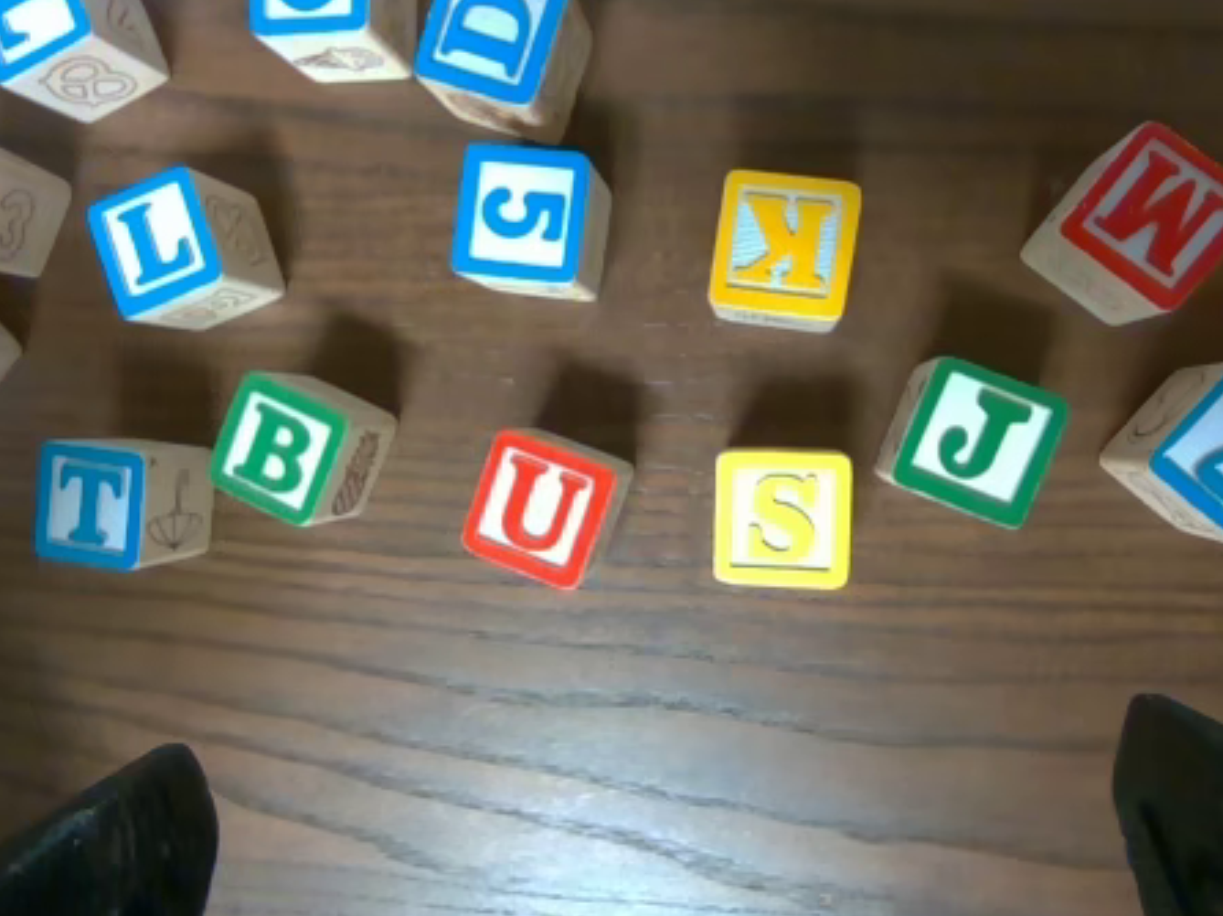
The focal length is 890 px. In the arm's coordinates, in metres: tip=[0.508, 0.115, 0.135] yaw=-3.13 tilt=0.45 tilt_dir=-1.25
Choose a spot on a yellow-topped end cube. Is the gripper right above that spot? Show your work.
Yellow-topped end cube: pixel (782, 533)
Going straight down, the gripper lands at: (715, 610)
Error right in the picture ≈ 0.016 m
Error up in the picture ≈ 0.023 m
Picture right, in the arm's axes = (cos(yaw), sin(yaw)) = (cos(-3.13), sin(-3.13)) = (-1.000, -0.012)
Picture up, in the arm's axes = (-sin(yaw), cos(yaw)) = (0.012, -1.000)
Move = error right × picture right + error up × picture up = 0.016 × (-1.000, -0.012) + 0.023 × (0.012, -1.000) = (-0.016, -0.023) m
Target = tip + move = (0.508, 0.115) + (-0.016, -0.023) = (0.492, 0.092) m
Length of the move = √((-0.016)² + (-0.023)²) = 0.028 m
Lined up (within 0.02 m)? 0.028 ≥ 0.02, so no
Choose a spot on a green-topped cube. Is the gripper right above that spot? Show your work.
Green-topped cube: pixel (977, 429)
Going straight down, the gripper lands at: (715, 610)
Error right in the picture ≈ 0.058 m
Error up in the picture ≈ 0.045 m
Picture right, in the arm's axes = (cos(yaw), sin(yaw)) = (cos(-3.13), sin(-3.13)) = (-1.000, -0.012)
Picture up, in the arm's axes = (-sin(yaw), cos(yaw)) = (0.012, -1.000)
Move = error right × picture right + error up × picture up = 0.058 × (-1.000, -0.012) + 0.045 × (0.012, -1.000) = (-0.057, -0.046) m
Target = tip + move = (0.508, 0.115) + (-0.057, -0.046) = (0.451, 0.069) m
Length of the move = √((-0.057)² + (-0.046)²) = 0.073 m
Lined up (within 0.02 m)? 0.073 ≥ 0.02, so no
